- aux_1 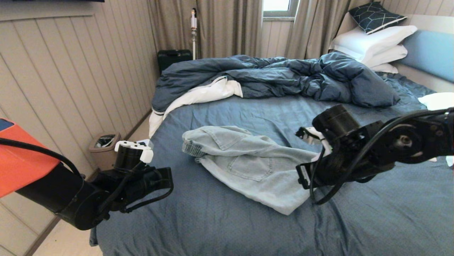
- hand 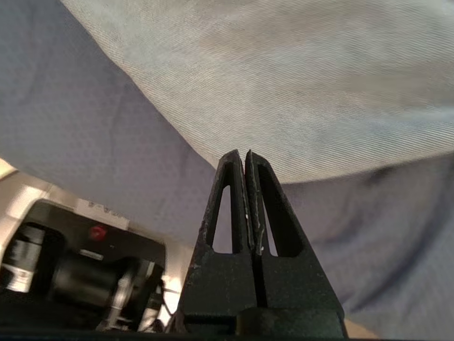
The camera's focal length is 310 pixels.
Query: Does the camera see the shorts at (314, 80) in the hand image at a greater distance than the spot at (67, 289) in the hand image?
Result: No.
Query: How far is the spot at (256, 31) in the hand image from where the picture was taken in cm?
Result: 17 cm.
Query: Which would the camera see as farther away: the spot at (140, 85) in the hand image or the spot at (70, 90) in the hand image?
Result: The spot at (70, 90) in the hand image.
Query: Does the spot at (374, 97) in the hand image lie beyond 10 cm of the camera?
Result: Yes.
